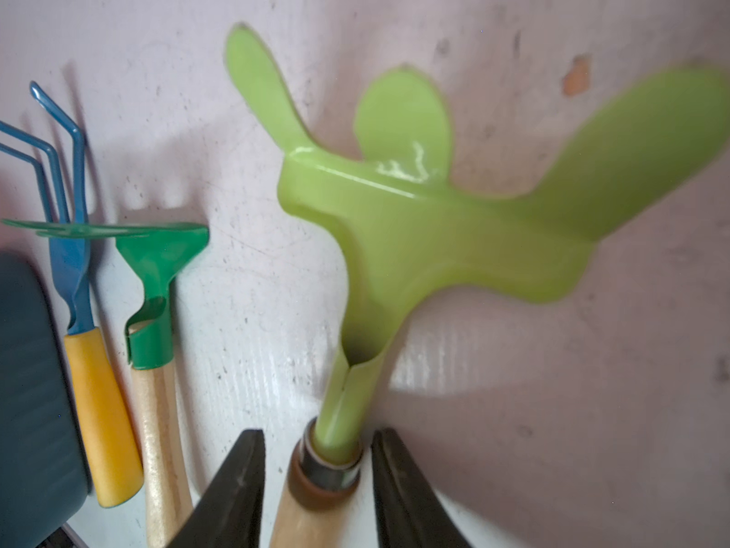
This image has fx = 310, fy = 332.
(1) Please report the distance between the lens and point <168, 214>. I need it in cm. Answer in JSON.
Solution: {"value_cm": 12.1}
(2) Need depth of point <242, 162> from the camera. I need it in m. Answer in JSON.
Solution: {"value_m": 0.098}
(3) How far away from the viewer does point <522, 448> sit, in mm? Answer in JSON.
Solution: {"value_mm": 83}
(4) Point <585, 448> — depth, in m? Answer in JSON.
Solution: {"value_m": 0.077}
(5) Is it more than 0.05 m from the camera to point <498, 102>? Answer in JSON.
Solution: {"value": true}
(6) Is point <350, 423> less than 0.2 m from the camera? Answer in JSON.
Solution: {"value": true}
